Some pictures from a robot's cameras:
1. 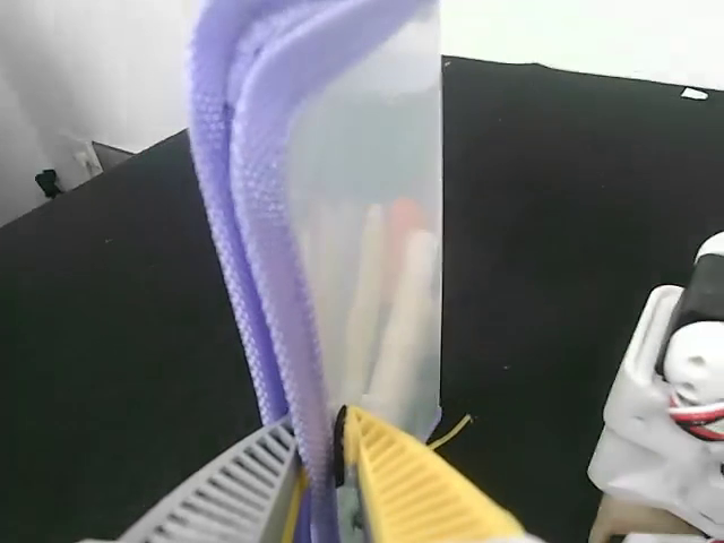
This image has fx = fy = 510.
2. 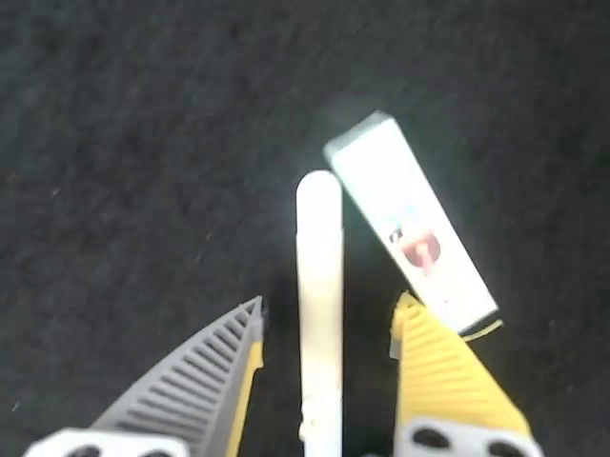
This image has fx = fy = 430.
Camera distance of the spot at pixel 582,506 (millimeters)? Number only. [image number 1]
223
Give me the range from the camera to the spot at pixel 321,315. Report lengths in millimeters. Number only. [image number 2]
139
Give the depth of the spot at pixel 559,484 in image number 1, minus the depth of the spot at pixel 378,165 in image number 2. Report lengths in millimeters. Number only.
105
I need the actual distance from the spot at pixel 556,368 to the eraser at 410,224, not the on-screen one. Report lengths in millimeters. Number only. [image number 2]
98
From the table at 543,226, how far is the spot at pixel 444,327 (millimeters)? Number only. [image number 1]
105
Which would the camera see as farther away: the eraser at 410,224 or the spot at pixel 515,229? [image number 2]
spot at pixel 515,229
